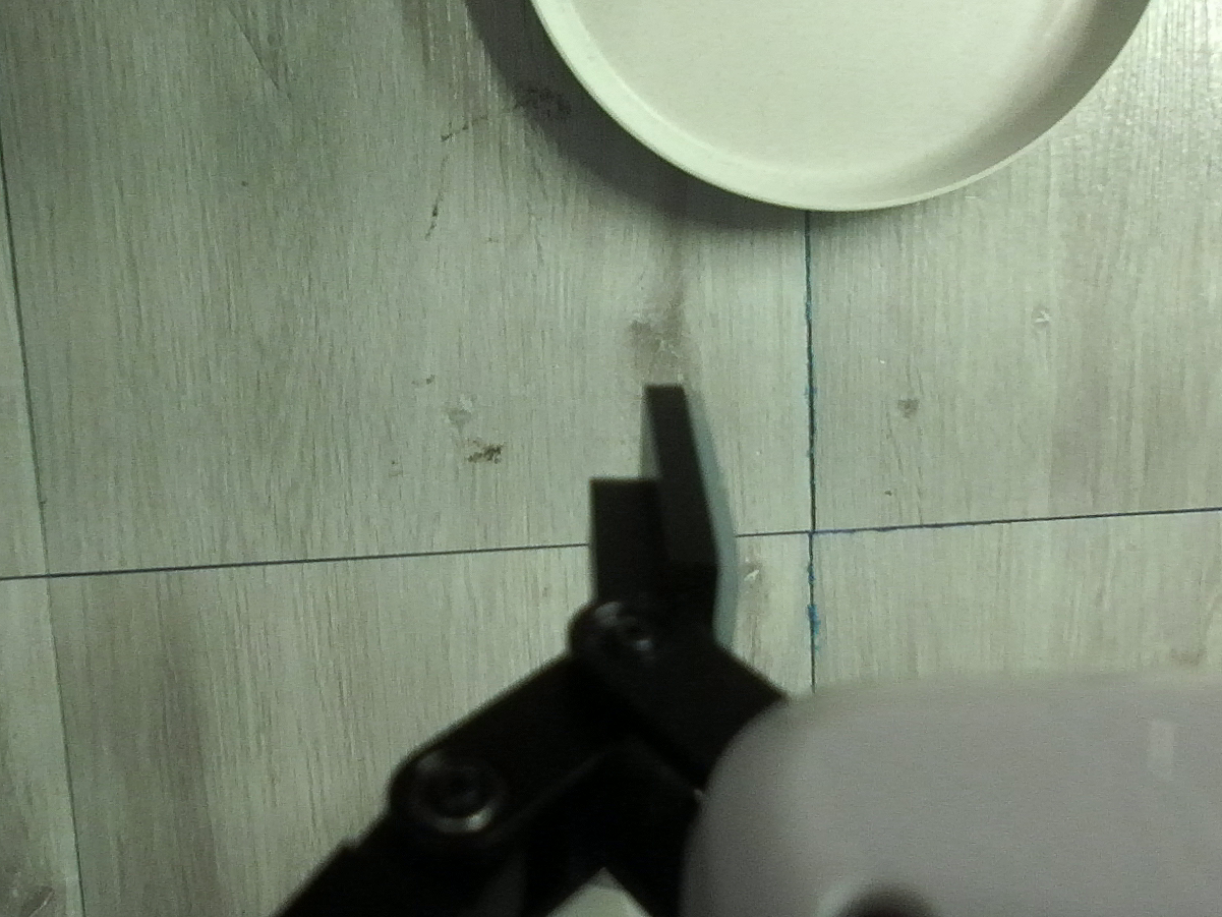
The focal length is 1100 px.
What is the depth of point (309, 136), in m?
0.42
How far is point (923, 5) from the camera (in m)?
0.42
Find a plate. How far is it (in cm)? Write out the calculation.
Location: (835, 39)
Opposite edges: (559, 48), (1120, 48)
Size in the image = 1120 - 559 = 561 px
Physical size ≈ 21.2 cm
Distance = focal length · physical size / size in the image = 1100 · 21.2 / 561 = 41.6 cm
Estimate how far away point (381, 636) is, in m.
0.45
